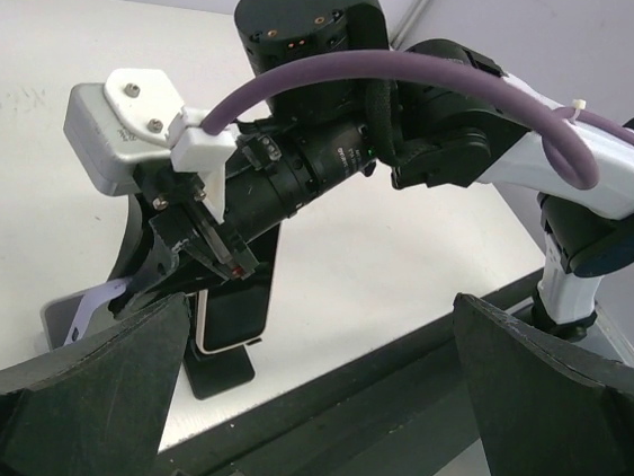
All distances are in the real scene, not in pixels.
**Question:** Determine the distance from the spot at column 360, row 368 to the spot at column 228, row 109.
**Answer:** 48.1 centimeters

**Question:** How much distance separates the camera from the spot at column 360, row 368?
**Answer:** 57.5 centimeters

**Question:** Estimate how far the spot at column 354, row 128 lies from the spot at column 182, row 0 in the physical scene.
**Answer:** 69.9 centimeters

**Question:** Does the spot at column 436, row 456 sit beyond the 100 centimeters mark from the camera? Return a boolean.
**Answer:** false

